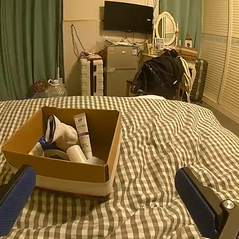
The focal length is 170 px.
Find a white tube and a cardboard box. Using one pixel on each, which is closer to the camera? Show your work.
White tube: at (84, 132), depth ≈ 42.5 cm
Cardboard box: at (62, 171), depth ≈ 28.3 cm
Depths: 28.3 < 42.5
Closer: cardboard box
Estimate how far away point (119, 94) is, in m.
2.275
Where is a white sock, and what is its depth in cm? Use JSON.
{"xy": [62, 132], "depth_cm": 38.3}
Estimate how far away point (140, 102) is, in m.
0.721
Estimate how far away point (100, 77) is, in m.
2.073
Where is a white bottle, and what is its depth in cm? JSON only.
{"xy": [76, 153], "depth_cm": 35.9}
